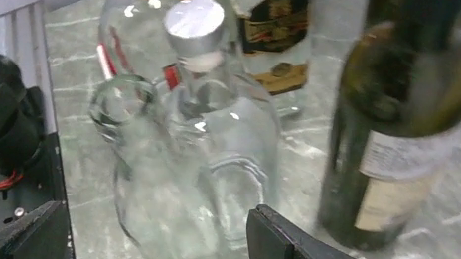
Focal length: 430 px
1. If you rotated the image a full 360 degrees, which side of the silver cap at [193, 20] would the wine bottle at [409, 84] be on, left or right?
right
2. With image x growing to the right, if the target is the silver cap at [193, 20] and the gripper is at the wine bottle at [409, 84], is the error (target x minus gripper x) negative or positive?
negative
